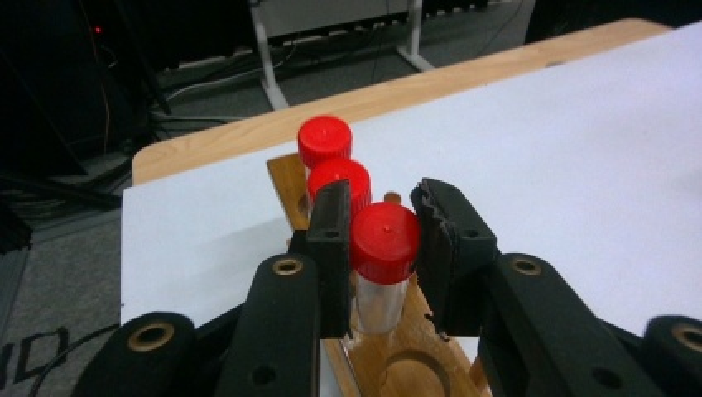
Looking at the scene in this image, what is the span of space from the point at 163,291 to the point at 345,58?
186.5 cm

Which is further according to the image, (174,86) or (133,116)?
(174,86)

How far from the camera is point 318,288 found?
71mm

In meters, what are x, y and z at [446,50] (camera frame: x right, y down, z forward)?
(0.510, -0.800, 1.924)

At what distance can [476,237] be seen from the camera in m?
0.07

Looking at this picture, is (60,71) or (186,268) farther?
(60,71)

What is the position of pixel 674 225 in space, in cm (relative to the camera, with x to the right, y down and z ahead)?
(24.0, 2.0, 26.4)

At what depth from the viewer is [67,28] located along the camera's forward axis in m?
1.03

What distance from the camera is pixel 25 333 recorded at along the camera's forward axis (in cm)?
89.0

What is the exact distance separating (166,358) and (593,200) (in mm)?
321

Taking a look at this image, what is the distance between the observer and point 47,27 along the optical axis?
1.01 m

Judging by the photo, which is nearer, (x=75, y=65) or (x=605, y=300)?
(x=605, y=300)

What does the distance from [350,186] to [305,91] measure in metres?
1.68

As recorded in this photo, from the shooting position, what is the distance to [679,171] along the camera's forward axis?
306 mm

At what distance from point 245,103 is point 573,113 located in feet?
4.90

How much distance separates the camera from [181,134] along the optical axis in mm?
1480

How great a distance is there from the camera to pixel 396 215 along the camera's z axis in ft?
0.29
